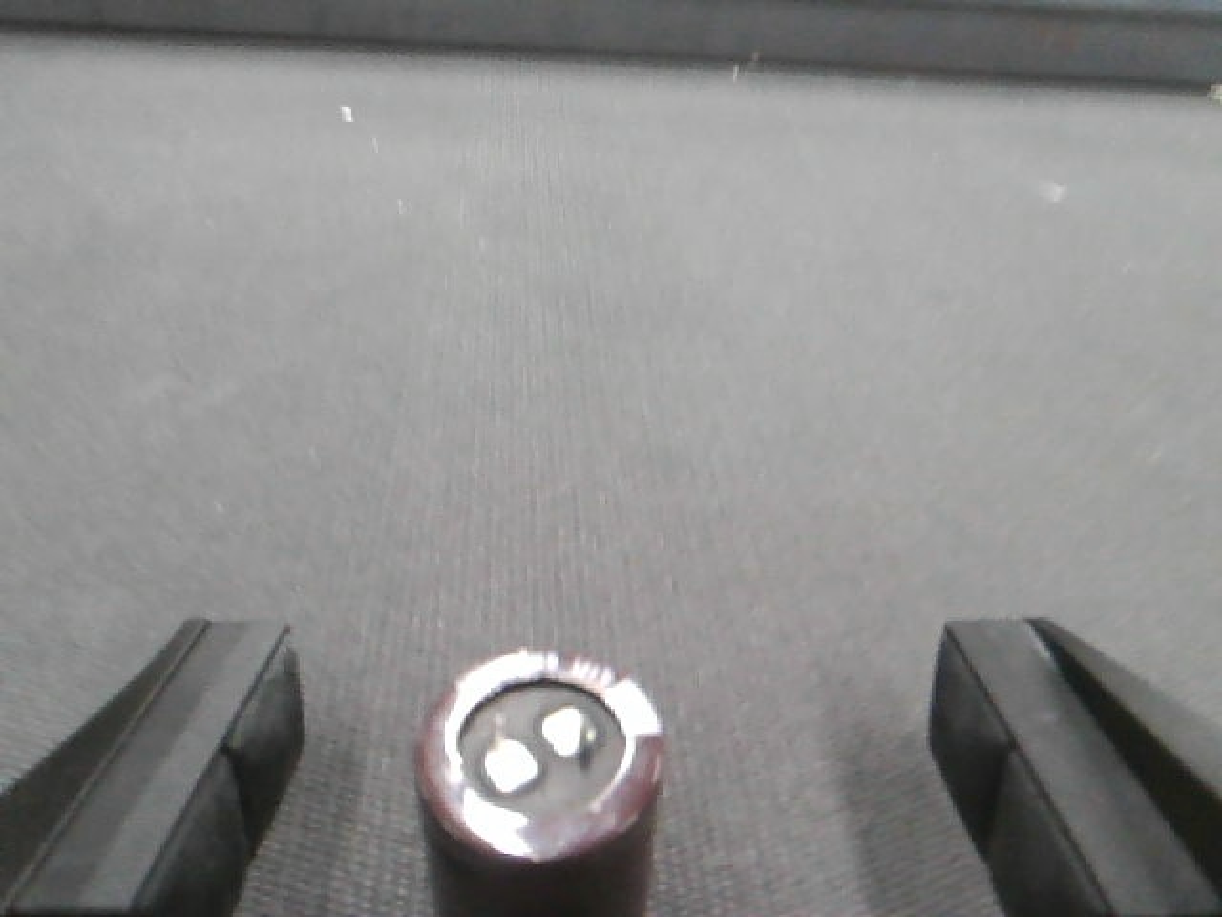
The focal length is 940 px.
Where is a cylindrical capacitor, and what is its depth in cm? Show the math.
Location: (541, 746)
Edges: (417, 783), (659, 783)
Apparent size = 659 - 417 = 242 px
Real size ≈ 2.3 cm
Distance = focal length × real size / apparent size = 940 × 2.3 / 242 = 8.9 cm
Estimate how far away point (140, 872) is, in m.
0.071
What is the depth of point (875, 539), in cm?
20.2
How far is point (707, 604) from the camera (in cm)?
18.1
